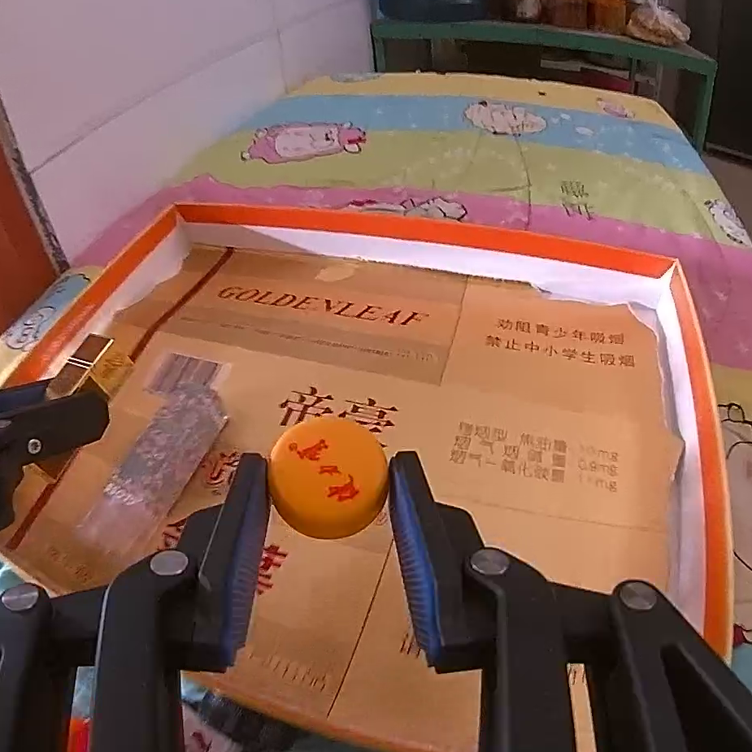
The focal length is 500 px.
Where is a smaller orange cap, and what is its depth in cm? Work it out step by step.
Position in the image: (329, 480)
Opposite edges: (268, 477), (388, 477)
Apparent size = 388 - 268 = 120 px
True size ≈ 2.8 cm
Depth = focal length * true size / apparent size = 500 * 2.8 / 120 = 11.7 cm
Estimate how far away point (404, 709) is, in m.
0.120
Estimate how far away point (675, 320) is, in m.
0.198
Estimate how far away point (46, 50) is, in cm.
27.4
